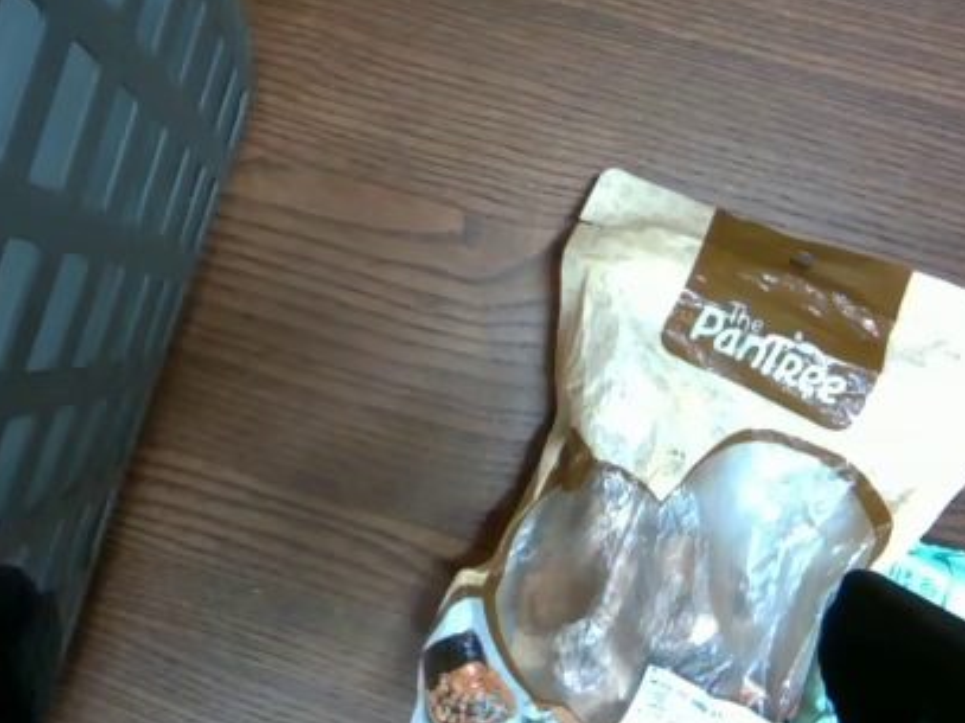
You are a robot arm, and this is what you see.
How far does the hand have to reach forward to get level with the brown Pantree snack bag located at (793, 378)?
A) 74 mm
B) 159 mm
B
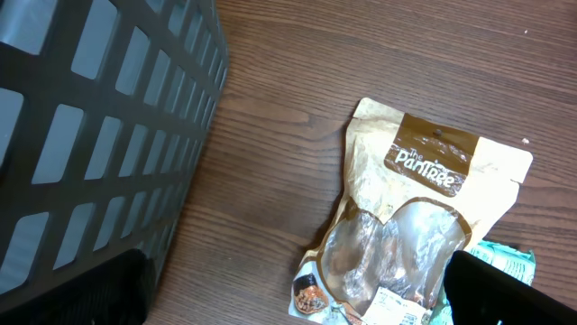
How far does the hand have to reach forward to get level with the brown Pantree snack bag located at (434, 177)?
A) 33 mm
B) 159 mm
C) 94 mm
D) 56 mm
B
